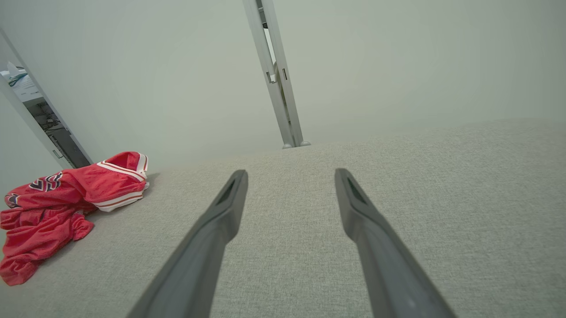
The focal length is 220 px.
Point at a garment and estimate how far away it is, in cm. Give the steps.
Location: (57, 202)
Opposite edges: (44, 176), (86, 235)
Apparent size = √((86 - 44)² + (235 - 176)²) = 72 px
Physical size ≈ 13.4 cm
Distance from the camera = focal length × physical size / apparent size = 220 × 13.4 / 72 = 40.9 cm
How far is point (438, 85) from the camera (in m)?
0.639
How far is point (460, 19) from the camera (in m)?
0.549
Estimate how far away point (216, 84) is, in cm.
75.7
